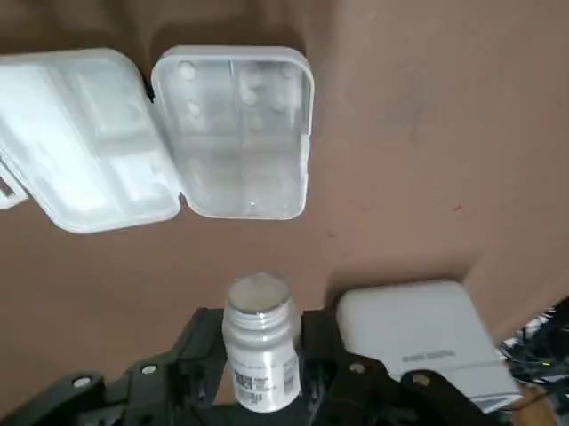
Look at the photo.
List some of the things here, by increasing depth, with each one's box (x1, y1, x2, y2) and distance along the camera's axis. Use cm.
- white plastic pill organizer: [0, 46, 314, 233], 18.0 cm
- white box: [337, 280, 521, 413], 33.3 cm

